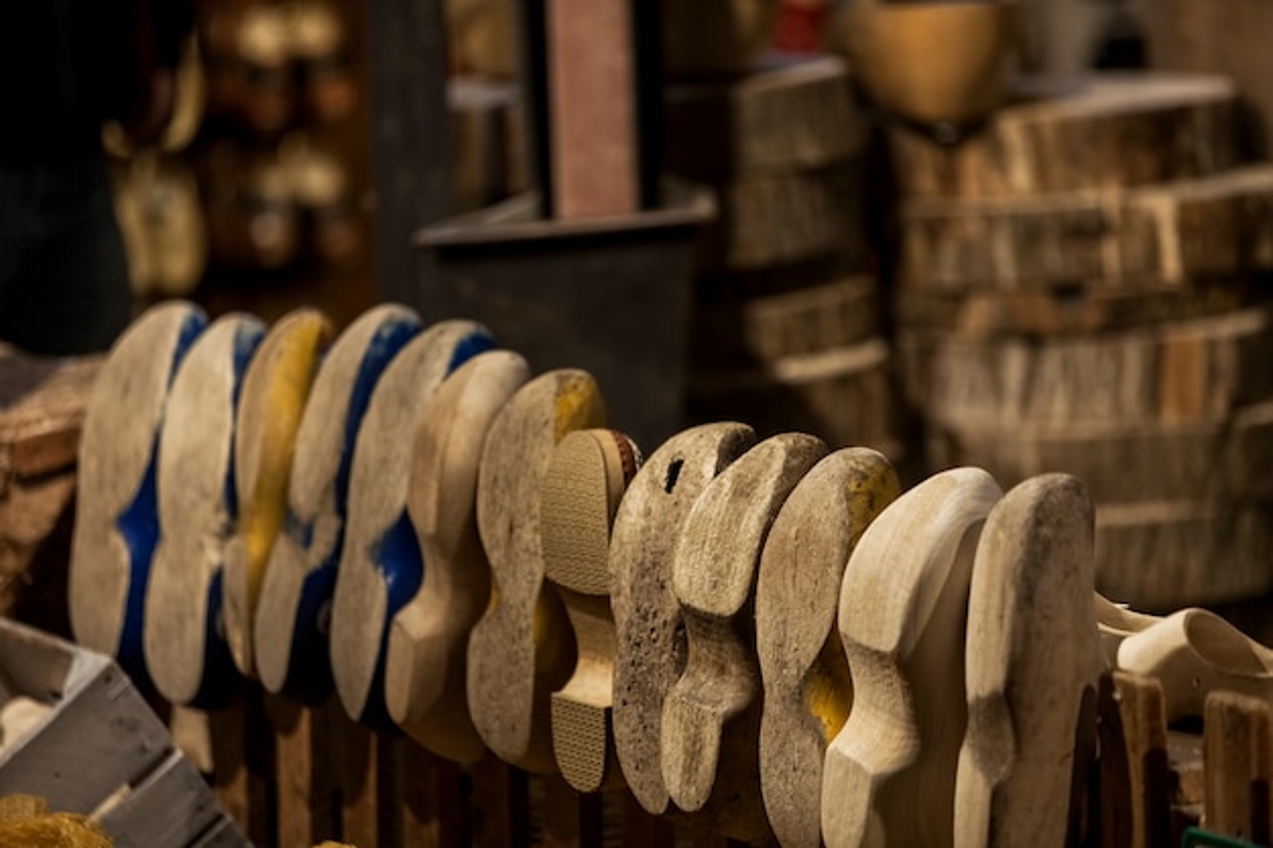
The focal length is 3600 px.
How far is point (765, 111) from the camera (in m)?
4.64
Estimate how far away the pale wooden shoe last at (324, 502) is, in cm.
258.1
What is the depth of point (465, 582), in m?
2.46
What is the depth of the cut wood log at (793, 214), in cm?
467.8
